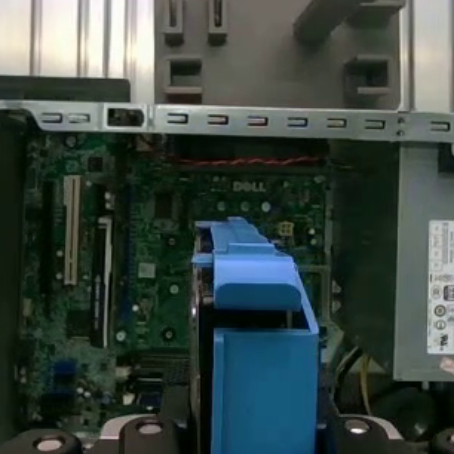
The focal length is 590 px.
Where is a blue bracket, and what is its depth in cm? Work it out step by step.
Position in the image: (264, 371)
Opposite edges: (214, 346), (317, 337)
Size in pixels = √((317 - 214)² + (346 - 337)²) = 103 px
Real size ≈ 2.0 cm
Depth = focal length × real size / size in pixels = 590 × 2.0 / 103 = 11.5 cm
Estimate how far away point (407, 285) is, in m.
0.341
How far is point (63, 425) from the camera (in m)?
0.457
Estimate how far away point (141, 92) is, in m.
0.499
